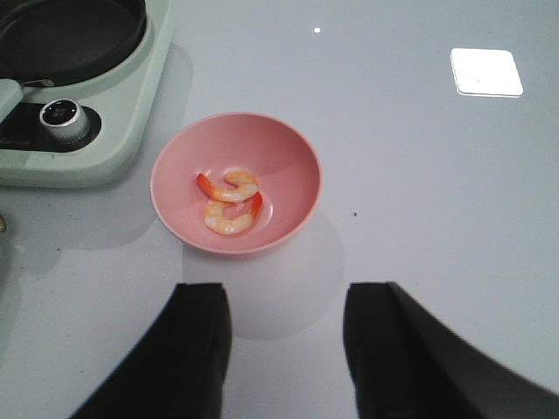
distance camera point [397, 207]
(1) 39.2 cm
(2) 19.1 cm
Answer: 1
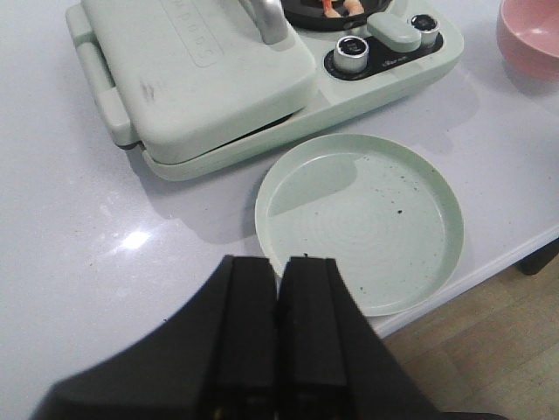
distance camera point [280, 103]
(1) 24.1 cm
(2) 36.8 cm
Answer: 2
